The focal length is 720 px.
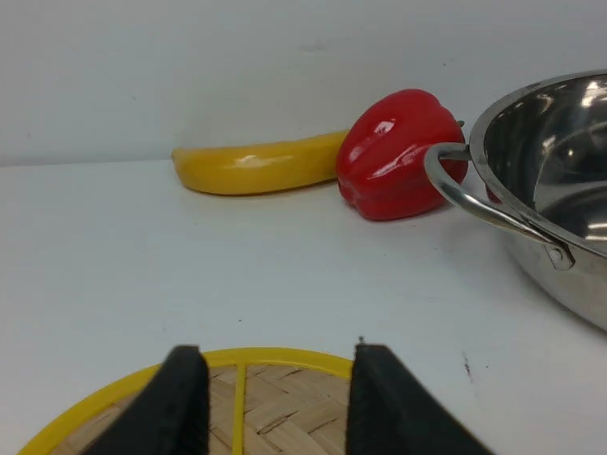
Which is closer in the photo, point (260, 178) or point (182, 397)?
point (182, 397)

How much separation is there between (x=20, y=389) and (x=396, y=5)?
1.151 feet

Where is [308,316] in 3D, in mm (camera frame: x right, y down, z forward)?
(3, 49, 394)

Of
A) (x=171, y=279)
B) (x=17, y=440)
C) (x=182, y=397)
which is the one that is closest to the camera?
(x=182, y=397)

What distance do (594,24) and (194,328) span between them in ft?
1.20

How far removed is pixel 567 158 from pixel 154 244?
0.897 feet

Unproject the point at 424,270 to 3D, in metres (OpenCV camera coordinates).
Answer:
(0.071, 0.025, 0.430)

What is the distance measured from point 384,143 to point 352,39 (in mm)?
108

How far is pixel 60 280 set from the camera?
424mm

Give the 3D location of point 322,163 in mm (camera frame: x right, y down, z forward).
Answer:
(13, -45, 507)

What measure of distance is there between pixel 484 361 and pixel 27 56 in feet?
1.24

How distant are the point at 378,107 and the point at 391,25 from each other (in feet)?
0.27

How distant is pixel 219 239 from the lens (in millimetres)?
465

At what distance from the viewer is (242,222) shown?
48.3 centimetres

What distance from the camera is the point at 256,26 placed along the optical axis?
1.678 feet

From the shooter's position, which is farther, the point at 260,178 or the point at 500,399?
the point at 260,178

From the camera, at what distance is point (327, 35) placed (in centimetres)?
51.9

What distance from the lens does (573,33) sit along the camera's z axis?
1.755ft

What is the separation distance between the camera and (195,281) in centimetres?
42.3

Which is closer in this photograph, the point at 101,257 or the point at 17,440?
the point at 17,440

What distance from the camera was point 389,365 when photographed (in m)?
0.11

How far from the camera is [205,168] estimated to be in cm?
50.2

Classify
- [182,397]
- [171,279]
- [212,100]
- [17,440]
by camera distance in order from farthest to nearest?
[212,100]
[171,279]
[17,440]
[182,397]
